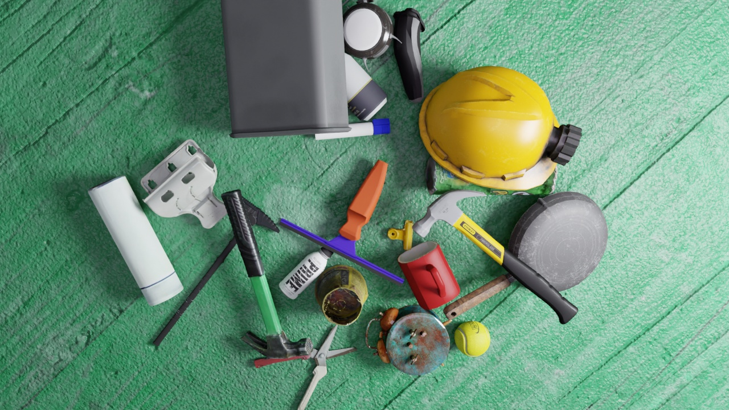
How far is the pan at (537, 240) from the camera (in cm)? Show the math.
Opposite edges: (554, 193), (450, 318)
Actual size parallel to the image plane ≈ 29.7 cm
Apparent size = sqrt((554 - 450)^2 + (318 - 193)^2) = 163 px
Focal length ≈ 520 px
Depth = focal length * actual size / apparent size = 520 * 29.7 / 163 = 94.7 cm
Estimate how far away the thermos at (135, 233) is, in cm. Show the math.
Opposite edges: (104, 182), (167, 300)
Actual size parallel to the image plane ≈ 23.5 cm
Apparent size = sqrt((167 - 104)^2 + (300 - 182)^2) = 134 px
Depth = focal length * actual size / apparent size = 520 * 23.5 / 134 = 91.2 cm
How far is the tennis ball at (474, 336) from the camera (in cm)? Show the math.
Opposite edges: (454, 338), (490, 338)
Actual size parallel to the image plane ≈ 6.9 cm
Apparent size = 490 - 454 = 36 px
Depth = focal length * actual size / apparent size = 520 * 6.9 / 36 = 99.7 cm
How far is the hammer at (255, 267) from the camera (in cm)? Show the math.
Opposite edges: (223, 193), (295, 358)
Actual size parallel to the image plane ≈ 32.2 cm
Apparent size = sqrt((295 - 223)^2 + (358 - 193)^2) = 180 px
Depth = focal length * actual size / apparent size = 520 * 32.2 / 180 = 93.0 cm
